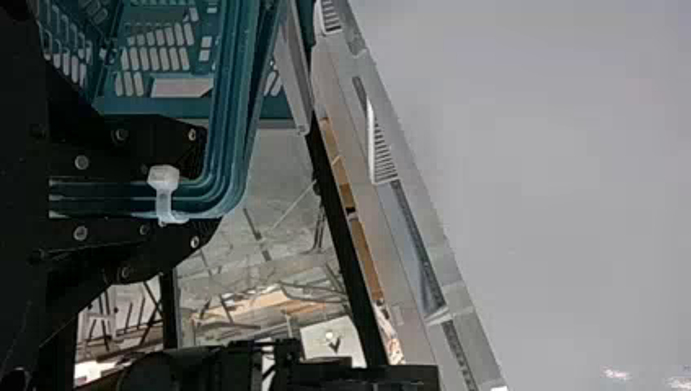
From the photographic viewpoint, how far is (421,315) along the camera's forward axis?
61.5 centimetres

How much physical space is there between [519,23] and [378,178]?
0.46 meters

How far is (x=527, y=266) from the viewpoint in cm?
16.8

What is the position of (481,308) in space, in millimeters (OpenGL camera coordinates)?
(63, -53, -162)

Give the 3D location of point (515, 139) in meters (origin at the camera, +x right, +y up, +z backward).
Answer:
(0.093, 0.030, -0.192)

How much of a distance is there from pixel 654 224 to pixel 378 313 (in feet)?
1.85

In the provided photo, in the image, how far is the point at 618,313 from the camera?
0.16 metres

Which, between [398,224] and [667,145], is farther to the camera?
[398,224]

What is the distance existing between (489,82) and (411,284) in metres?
0.49

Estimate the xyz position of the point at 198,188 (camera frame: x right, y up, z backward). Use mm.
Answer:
(-51, 2, -121)

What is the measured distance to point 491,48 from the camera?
21.3 cm

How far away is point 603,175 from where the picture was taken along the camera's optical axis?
0.590 feet

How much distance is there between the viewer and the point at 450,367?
576 mm

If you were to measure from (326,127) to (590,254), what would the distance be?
0.80 metres

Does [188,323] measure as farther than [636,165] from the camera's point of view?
Yes

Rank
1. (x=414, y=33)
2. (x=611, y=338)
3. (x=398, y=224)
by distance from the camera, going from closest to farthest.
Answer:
1. (x=611, y=338)
2. (x=414, y=33)
3. (x=398, y=224)

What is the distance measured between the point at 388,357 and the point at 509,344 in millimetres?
547

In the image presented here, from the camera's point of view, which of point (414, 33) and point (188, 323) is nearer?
point (414, 33)

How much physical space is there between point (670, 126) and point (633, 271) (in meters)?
0.08

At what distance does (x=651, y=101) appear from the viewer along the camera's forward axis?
188 millimetres

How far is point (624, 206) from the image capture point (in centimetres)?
17.4

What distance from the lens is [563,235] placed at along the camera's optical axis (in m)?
0.17

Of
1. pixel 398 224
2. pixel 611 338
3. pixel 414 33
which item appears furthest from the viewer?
pixel 398 224
